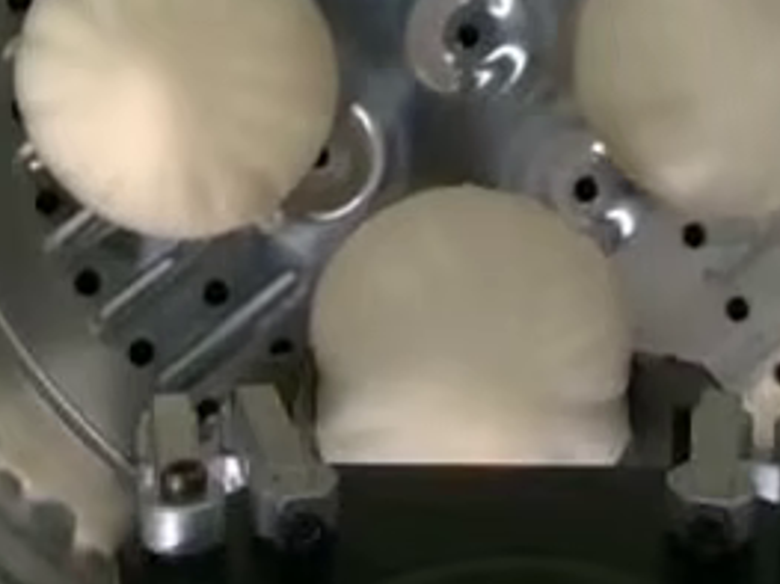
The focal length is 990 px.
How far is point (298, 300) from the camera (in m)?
0.258
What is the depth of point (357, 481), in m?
0.162
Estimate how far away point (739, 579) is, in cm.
14.3
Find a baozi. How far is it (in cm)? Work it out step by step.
Location: (464, 321)
Opposite edges: (312, 324), (627, 324)
Span in the image = 627 - 312 = 315 px
True span ~ 7.3 cm
Distance = focal length * true span / span in the image = 990 * 7.3 / 315 = 22.9 cm
